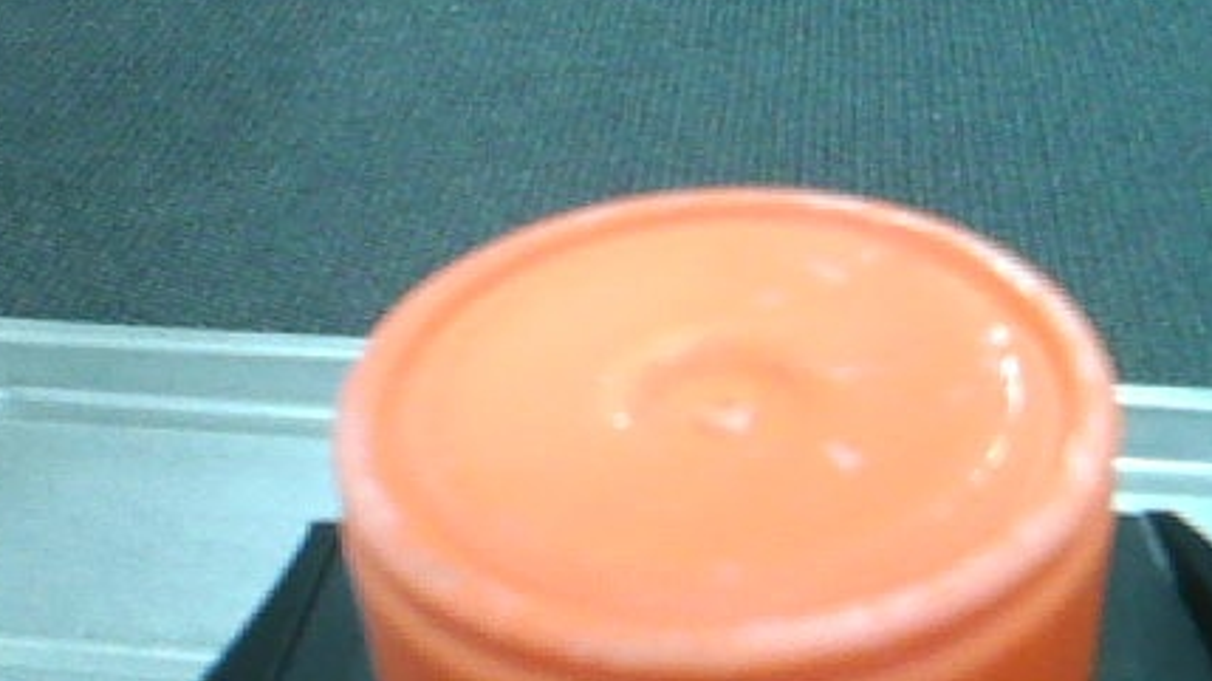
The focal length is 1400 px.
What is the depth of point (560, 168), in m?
0.231
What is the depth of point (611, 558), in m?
0.070
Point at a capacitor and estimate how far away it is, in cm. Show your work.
Location: (727, 450)
Opposite edges: (351, 570), (1106, 570)
Apparent size = 1106 - 351 = 755 px
Real size ≈ 3.9 cm
Distance from the camera = focal length · real size / apparent size = 1400 · 3.9 / 755 = 7.2 cm
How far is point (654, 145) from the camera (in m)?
0.237
